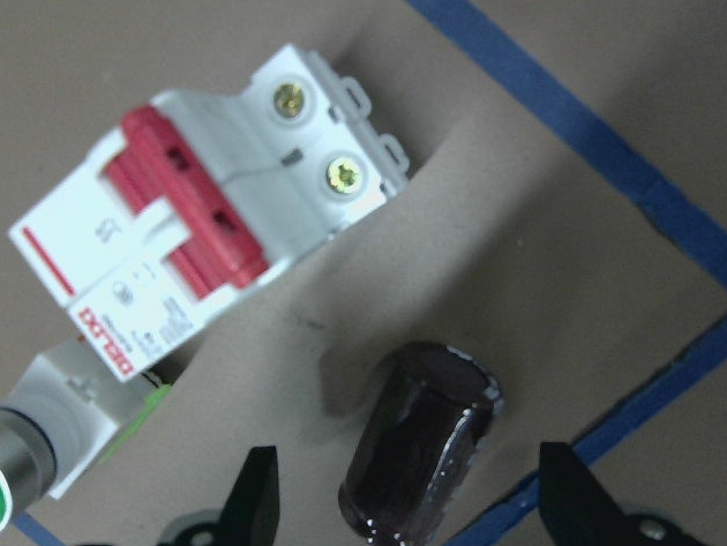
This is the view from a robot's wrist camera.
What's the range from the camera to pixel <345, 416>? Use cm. Approximately 16.8 cm.
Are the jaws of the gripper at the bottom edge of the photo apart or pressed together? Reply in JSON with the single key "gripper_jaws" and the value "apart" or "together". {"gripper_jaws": "apart"}
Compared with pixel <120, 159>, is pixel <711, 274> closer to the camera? no
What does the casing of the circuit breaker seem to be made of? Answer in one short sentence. It seems to be made of hard plastic.
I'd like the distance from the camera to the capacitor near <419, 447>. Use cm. I'd estimate 13.4 cm.
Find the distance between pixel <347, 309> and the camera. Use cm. The depth is 15.9 cm.
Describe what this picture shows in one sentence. A robot gripper is seen above a brownish surface marked with blue tape, on which lie a white circuit breaker with a red switch, a shiny dark cylinder and a partly visible component with a metal ring.
